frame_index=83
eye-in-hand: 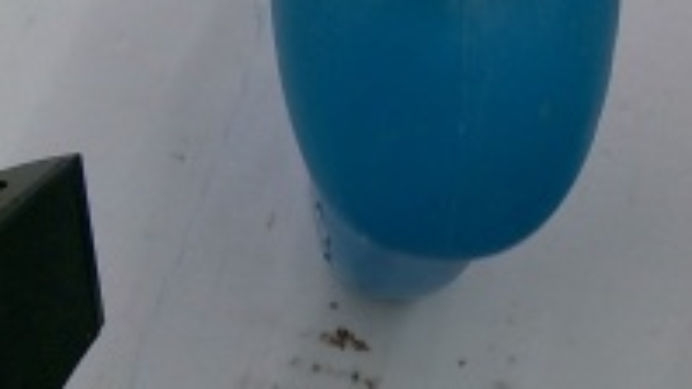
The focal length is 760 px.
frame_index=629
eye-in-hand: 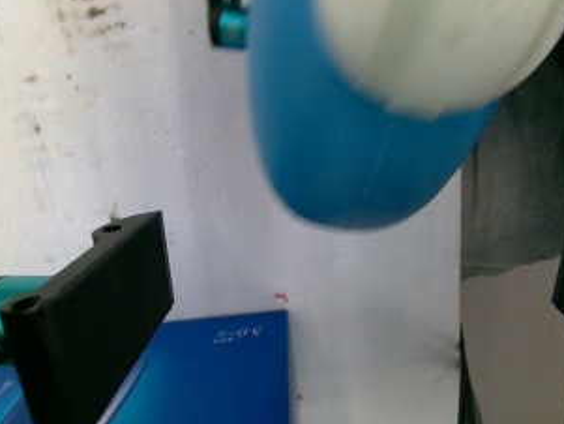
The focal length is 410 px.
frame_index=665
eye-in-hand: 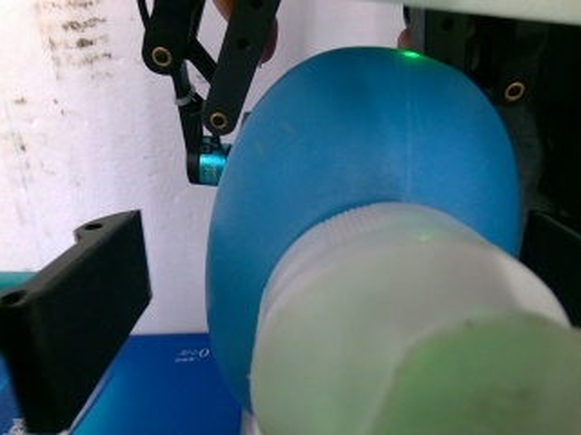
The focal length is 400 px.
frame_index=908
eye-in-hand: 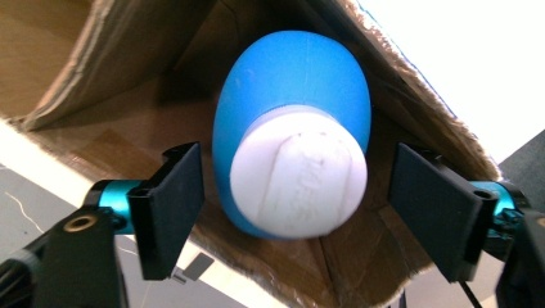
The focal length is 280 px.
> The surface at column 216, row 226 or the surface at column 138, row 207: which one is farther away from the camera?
The surface at column 216, row 226.
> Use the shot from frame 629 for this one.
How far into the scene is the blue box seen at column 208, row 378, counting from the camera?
Approx. 9.9 inches.
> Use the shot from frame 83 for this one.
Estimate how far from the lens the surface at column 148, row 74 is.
Approx. 10.7 inches.
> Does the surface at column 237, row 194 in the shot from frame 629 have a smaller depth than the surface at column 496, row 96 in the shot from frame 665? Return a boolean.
False
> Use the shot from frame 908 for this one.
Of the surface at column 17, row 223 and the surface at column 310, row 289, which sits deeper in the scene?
The surface at column 17, row 223.
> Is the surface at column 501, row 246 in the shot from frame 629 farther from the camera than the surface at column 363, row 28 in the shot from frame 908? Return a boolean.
True
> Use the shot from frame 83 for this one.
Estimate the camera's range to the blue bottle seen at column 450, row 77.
Approx. 4.0 inches.
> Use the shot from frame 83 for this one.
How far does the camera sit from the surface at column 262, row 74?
Approx. 10.7 inches.
